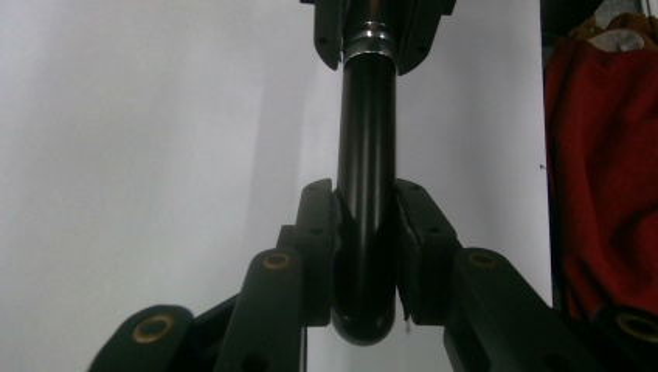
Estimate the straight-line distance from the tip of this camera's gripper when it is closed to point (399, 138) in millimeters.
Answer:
57

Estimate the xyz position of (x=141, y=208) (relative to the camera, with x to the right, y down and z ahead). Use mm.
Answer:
(-79, 9, 141)

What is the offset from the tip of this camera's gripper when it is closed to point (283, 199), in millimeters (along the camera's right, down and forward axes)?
(-30, -2, 32)

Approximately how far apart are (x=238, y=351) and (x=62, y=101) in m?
0.161

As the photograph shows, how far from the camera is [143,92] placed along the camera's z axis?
0.507 ft

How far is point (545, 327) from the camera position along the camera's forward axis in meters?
0.051

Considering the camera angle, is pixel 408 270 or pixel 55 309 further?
pixel 55 309

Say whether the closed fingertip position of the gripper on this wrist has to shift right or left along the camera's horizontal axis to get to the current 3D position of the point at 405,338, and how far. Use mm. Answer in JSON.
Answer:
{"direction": "right", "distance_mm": 21}

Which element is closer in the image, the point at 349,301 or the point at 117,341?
the point at 117,341

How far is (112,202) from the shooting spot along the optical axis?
0.141 metres

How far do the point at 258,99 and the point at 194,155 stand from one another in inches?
1.52

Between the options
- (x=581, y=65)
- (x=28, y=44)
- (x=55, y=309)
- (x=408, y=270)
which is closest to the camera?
(x=408, y=270)

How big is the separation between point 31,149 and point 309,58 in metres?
0.129

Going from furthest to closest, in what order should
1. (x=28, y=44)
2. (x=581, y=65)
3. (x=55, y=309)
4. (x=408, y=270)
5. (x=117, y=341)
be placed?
(x=581, y=65) → (x=28, y=44) → (x=55, y=309) → (x=408, y=270) → (x=117, y=341)

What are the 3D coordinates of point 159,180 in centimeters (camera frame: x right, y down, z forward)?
(-7.3, -0.2, 14.4)

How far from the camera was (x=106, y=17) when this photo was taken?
0.163m

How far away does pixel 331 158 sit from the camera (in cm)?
15.2

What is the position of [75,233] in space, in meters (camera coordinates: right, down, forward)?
(-0.104, 0.019, 0.136)

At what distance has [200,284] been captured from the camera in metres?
0.135

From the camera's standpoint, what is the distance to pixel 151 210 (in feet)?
0.462

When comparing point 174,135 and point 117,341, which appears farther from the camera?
point 174,135

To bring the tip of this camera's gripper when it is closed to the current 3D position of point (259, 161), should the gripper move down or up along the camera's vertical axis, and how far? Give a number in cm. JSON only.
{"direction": "up", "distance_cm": 1.8}

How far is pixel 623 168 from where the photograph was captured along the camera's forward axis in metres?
0.202

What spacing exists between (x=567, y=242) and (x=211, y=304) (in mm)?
191

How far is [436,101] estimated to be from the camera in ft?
0.535

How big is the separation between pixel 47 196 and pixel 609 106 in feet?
1.086

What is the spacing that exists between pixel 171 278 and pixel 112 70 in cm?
10.1
